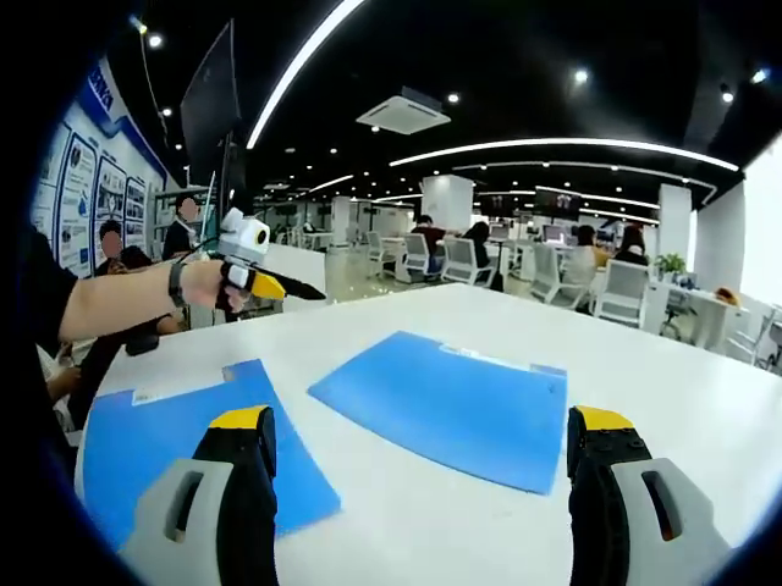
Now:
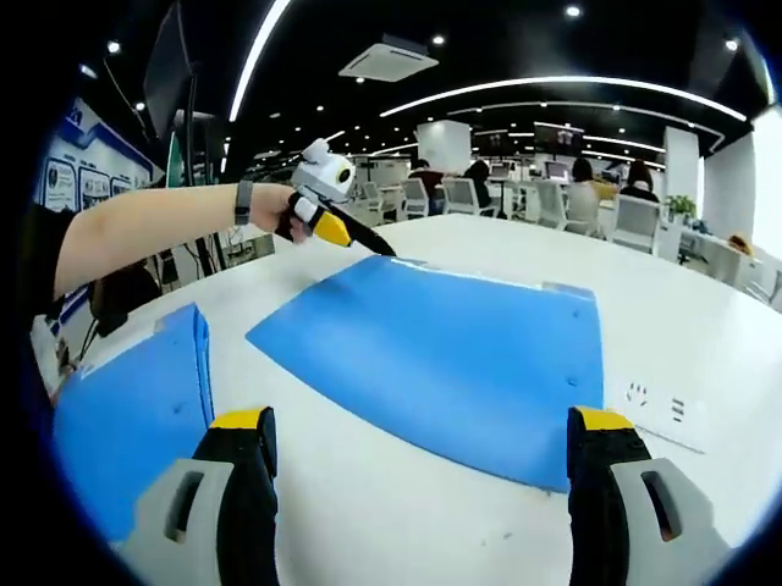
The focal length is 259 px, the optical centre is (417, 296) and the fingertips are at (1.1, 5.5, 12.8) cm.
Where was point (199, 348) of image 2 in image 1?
[268, 397]
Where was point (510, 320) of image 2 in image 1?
[503, 393]
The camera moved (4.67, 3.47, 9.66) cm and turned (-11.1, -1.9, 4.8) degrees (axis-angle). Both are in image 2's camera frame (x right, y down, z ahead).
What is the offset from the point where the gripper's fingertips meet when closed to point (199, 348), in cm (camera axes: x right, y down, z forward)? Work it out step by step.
Match in image 1: (268, 397)
Lens distortion: too large to triangulate
Depth by eye ≈ 17.6 cm
Right of the camera ≈ -20.6 cm
Down from the camera ≈ 5.0 cm
From the fingertips = (right, down, depth) - fingertips = (-20.6, 5.0, 17.6) - (1.1, 5.5, 12.8) = (-21.7, -0.5, 4.8) cm
Would closing now pinch that exact spot? no
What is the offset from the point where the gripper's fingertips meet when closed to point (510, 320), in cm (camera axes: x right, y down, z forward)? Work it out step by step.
Match in image 1: (503, 393)
Lens distortion: too large to triangulate
Depth by eye ≈ 22.8 cm
Right of the camera ≈ 8.6 cm
Down from the camera ≈ 2.2 cm
From the fingertips = (right, down, depth) - fingertips = (8.6, 2.2, 22.8) - (1.1, 5.5, 12.8) = (7.5, -3.3, 10.0) cm
Would closing now pinch that exact spot? no
